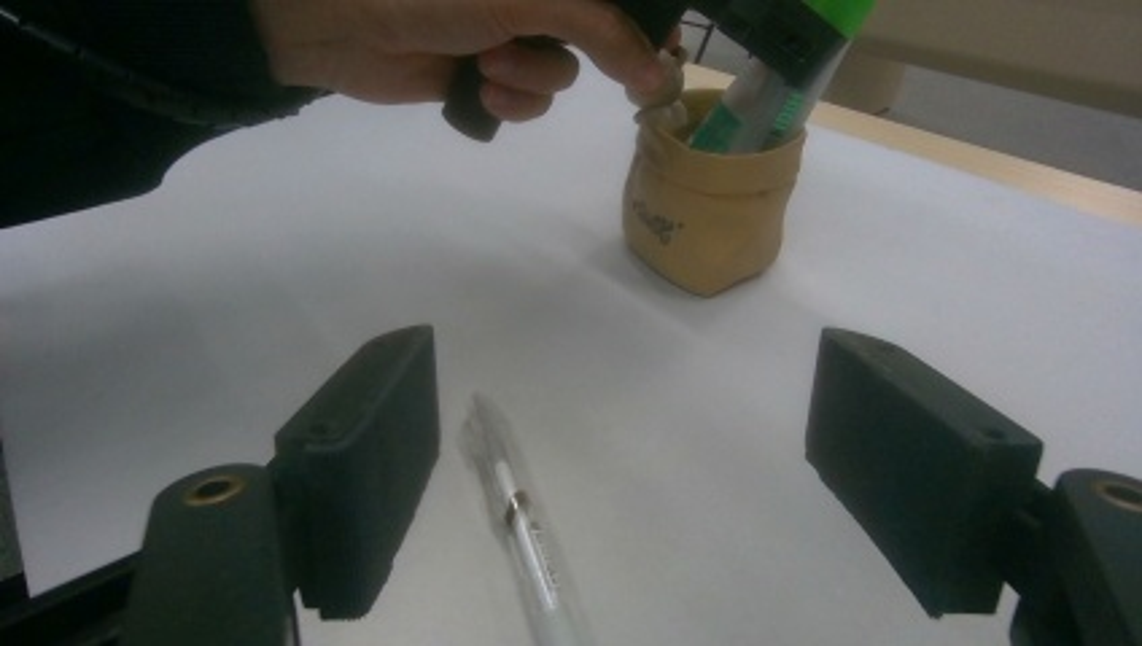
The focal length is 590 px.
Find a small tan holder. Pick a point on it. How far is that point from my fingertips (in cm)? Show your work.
Where the fingertips would meet: pixel (616, 357), depth ≈ 11.2 cm
Small tan holder: pixel (704, 200), depth ≈ 25.9 cm
Ahead = object depth − fingertip depth = 25.9 − 11.2 = 14.7 cm
Right of the fingertips ≈ 5.0 cm
Down from the fingertips ≈ -6.1 cm
Straight-line distance = √(ahead² + right² + down²) = √(14.7² + 5.0² + (-6.1)²) = 16.7 cm
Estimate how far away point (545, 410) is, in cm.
24.3
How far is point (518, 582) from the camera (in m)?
0.19
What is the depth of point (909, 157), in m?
0.40
